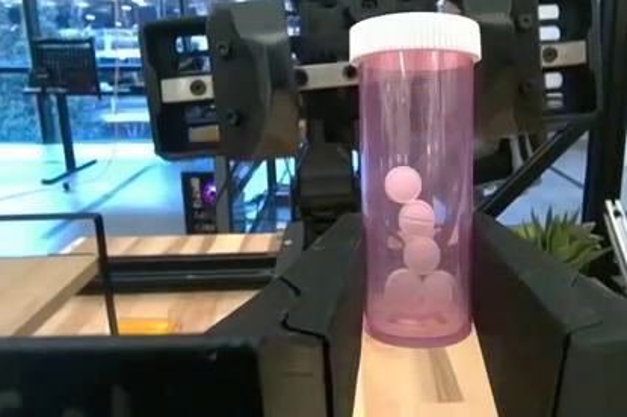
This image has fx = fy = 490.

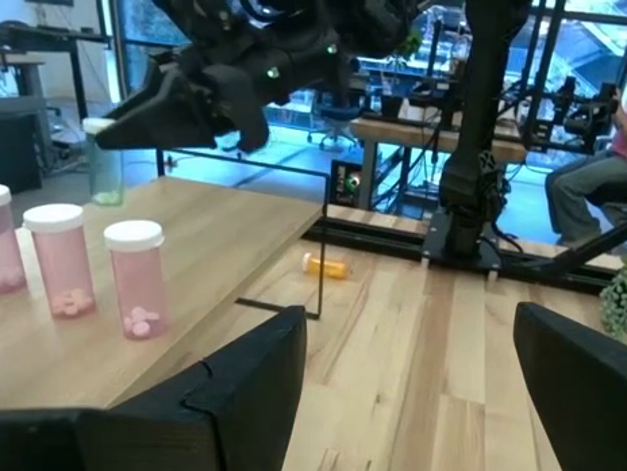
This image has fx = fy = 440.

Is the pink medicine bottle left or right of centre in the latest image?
left
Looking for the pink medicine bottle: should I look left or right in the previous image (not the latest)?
right
